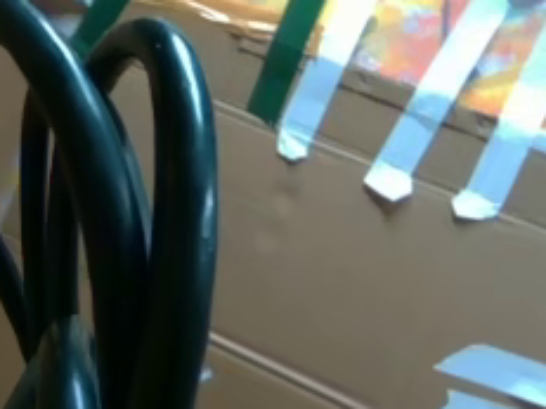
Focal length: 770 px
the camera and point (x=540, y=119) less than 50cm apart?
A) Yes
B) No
B)

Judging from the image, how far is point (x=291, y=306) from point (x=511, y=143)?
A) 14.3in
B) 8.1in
A)

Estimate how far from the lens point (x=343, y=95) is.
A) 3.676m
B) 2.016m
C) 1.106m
C)

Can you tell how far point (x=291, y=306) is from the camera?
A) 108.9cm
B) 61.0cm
A)

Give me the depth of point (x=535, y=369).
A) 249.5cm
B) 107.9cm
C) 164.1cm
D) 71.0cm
B)

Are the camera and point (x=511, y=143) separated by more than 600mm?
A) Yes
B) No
A)

